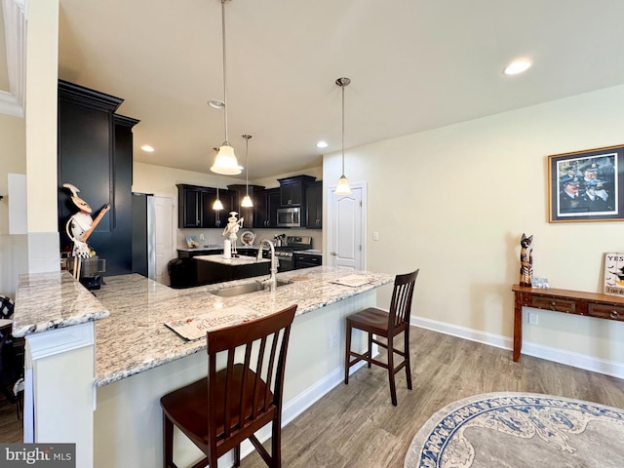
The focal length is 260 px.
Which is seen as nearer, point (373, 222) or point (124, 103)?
point (124, 103)

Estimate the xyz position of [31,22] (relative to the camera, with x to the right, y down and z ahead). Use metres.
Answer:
(-1.45, -1.09, 1.33)

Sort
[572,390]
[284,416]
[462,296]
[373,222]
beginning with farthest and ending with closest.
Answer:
1. [373,222]
2. [462,296]
3. [572,390]
4. [284,416]

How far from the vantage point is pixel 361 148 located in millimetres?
4137

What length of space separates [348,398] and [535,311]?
2.27m

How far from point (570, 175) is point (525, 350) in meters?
1.90

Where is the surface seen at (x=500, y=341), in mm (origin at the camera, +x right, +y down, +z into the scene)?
(2172, 1240, 2963)

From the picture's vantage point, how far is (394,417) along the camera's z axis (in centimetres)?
190

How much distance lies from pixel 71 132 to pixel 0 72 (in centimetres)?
107

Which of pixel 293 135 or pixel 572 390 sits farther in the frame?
pixel 293 135

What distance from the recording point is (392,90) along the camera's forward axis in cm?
244

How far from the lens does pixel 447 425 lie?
5.91ft

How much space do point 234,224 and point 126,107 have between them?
1874 millimetres

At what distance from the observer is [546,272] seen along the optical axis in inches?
107

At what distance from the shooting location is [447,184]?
11.0 feet

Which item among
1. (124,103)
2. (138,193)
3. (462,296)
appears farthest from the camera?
(138,193)

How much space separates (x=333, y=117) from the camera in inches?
120

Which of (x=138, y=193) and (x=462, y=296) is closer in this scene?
(x=462, y=296)

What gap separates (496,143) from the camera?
2.98 m

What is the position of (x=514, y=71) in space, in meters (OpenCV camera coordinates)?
(1.69, -1.35, 2.15)

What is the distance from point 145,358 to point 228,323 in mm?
398

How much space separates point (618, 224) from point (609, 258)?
326mm

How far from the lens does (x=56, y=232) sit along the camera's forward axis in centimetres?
140
